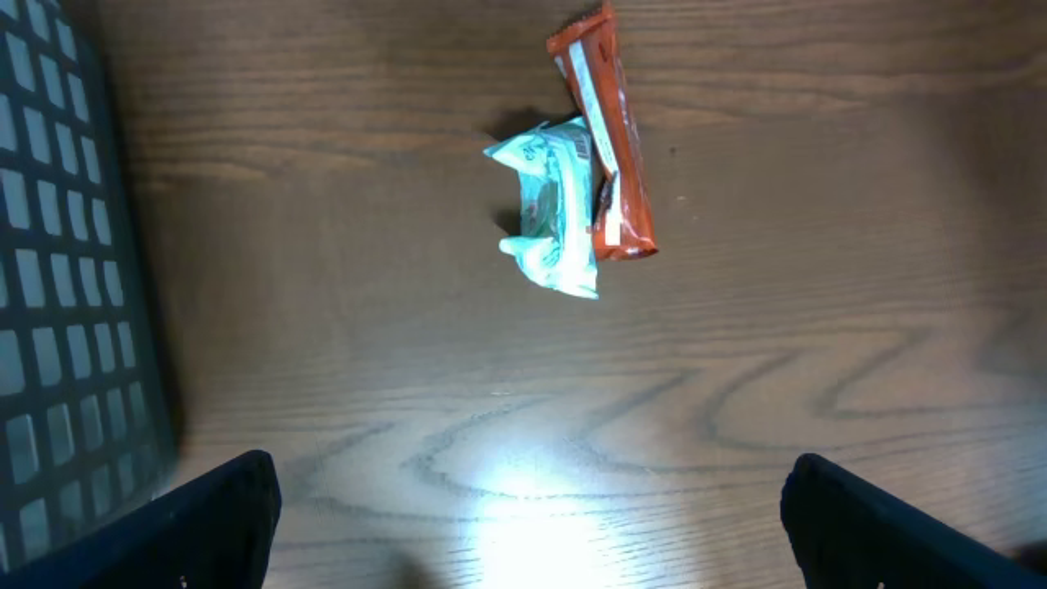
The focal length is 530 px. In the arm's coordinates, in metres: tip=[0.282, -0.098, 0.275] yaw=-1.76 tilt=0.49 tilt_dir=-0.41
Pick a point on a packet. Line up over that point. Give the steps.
Packet: at (547, 152)
Where the gripper would land: (477, 352)
Gap right in the picture ≈ 0.040 m
Gap up in the picture ≈ 0.130 m
Picture right, in the arm's axes = (cos(yaw), sin(yaw)) = (cos(-1.76), sin(-1.76)) = (-0.188, -0.982)
Picture up, in the arm's axes = (-sin(yaw), cos(yaw)) = (0.982, -0.188)
Move = gap right × picture right + gap up × picture up = 0.040 × (-0.188, -0.982) + 0.130 × (0.982, -0.188) = (0.120, -0.064) m
Target = tip + move = (0.282, -0.098) + (0.120, -0.064) = (0.402, -0.162) m
Length of the move = √(0.120² + (-0.064)²) = 0.136 m
Lined up before the move (within 0.02 m)? 0.136 ≥ 0.02, so no
